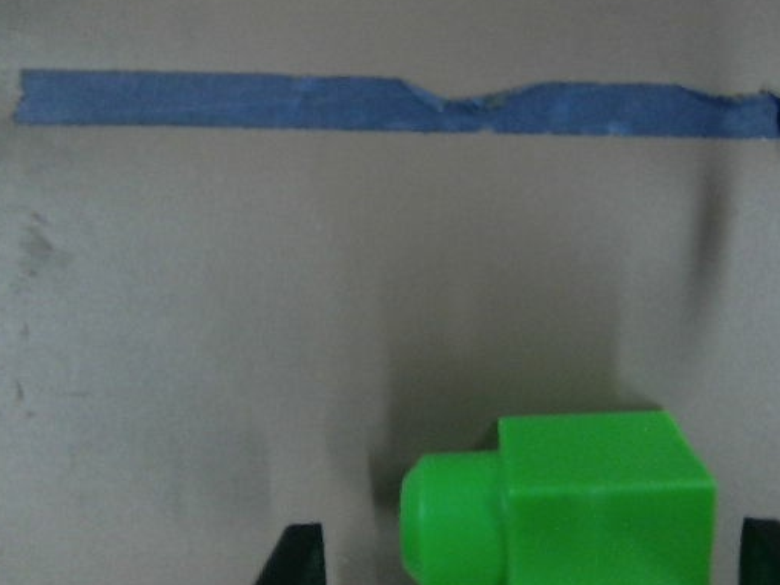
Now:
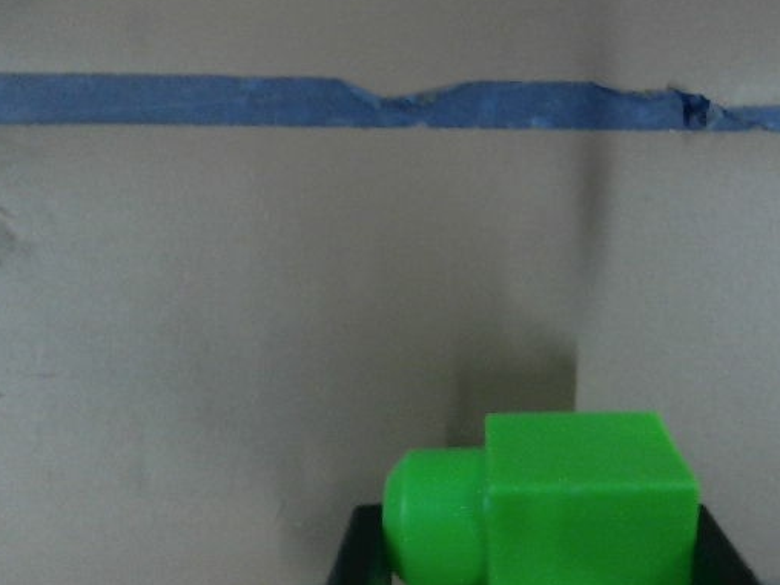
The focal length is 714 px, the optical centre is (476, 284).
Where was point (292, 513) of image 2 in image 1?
[337, 547]
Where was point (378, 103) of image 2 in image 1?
[441, 106]
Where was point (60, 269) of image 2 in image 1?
[98, 281]
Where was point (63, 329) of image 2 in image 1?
[99, 345]
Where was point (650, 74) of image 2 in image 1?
[742, 76]
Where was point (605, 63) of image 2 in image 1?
[693, 64]
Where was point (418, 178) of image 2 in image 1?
[483, 189]
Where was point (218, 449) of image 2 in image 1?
[260, 476]
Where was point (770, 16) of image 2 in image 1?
out of view
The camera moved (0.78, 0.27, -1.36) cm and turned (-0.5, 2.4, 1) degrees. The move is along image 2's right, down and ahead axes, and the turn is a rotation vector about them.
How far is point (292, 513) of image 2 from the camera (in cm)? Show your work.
Match in image 1: (337, 547)
Lens distortion: small
Without the rotation = (337, 547) rotated by (0.5, -2.4, -1) degrees = (311, 545)
Shift in y = 545 − 513 = 32 px
Pixels from centre = 545 − 284 = 261 px
Depth = (focal length × move down − pixels from centre × move ahead) ÷ shift = (714 × 0.27 − 261 × (-1.36)) ÷ 32 = (192.78 − (-354.96)) ÷ 32 = 547.74 ÷ 32 = 17.1 cm
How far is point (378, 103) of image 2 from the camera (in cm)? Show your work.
Match in image 1: (441, 106)
Lens distortion: small
Without the rotation = (441, 106) rotated by (0.5, -2.4, -1) degrees = (408, 100)
Shift in x = 408 − 378 = 30 px
Pixels from centre = 408 − 476 = -68 px
Depth = (focal length × move right − pixels from centre × move ahead) ÷ shift = (714 × 0.78 − (-68) × (-1.36)) ÷ 30 = (556.92 − 92.48) ÷ 30 = 464.44 ÷ 30 = 15.5 cm
